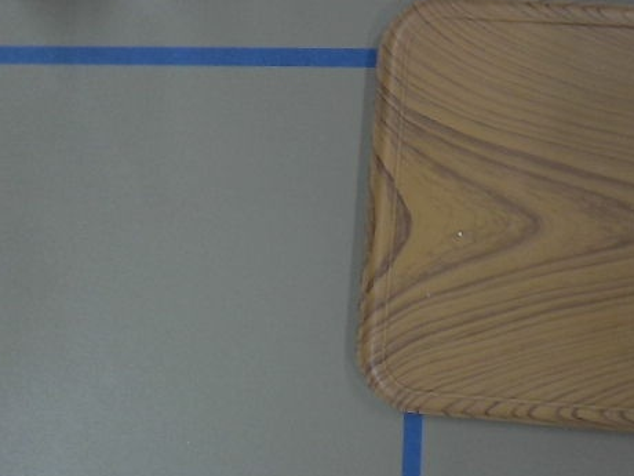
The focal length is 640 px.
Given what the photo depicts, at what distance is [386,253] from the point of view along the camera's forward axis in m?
0.332

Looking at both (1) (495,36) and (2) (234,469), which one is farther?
(2) (234,469)

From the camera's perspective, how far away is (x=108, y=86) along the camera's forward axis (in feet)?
1.137

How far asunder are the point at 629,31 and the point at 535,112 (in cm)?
6.1

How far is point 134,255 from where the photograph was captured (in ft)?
1.146

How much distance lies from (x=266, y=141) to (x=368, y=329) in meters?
0.113

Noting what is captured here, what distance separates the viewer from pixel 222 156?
34.5cm

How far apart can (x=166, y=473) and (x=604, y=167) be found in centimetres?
28.1

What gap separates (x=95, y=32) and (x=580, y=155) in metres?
0.264

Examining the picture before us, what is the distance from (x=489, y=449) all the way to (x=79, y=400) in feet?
0.732

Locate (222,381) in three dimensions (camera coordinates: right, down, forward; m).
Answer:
(-0.051, 0.078, 0.349)

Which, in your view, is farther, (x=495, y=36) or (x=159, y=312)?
(x=159, y=312)

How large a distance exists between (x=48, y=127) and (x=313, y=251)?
0.527 feet

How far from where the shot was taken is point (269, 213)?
13.55 inches

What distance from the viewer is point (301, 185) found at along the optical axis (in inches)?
13.48

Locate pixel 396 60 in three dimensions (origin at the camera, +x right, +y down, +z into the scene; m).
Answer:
(0.041, -0.091, 0.327)

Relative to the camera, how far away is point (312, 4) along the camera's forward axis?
13.33 inches

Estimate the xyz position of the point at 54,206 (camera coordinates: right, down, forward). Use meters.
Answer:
(-0.144, -0.017, 0.351)

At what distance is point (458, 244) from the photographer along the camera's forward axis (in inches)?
12.93

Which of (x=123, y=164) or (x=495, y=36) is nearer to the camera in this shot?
(x=495, y=36)

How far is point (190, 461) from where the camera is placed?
0.351 metres
